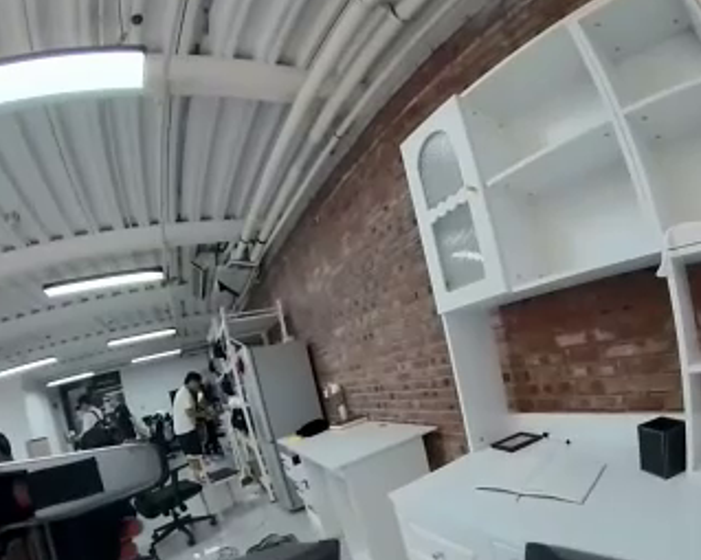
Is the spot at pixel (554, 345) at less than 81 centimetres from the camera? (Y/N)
N
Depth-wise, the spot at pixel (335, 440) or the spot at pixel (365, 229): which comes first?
spot at pixel (335, 440)
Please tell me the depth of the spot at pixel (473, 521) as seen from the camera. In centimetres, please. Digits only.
55.7
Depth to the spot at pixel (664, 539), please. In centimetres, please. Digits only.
27.8
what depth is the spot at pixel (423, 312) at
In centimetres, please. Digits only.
170.1
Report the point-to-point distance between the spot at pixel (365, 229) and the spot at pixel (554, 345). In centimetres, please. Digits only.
139.3
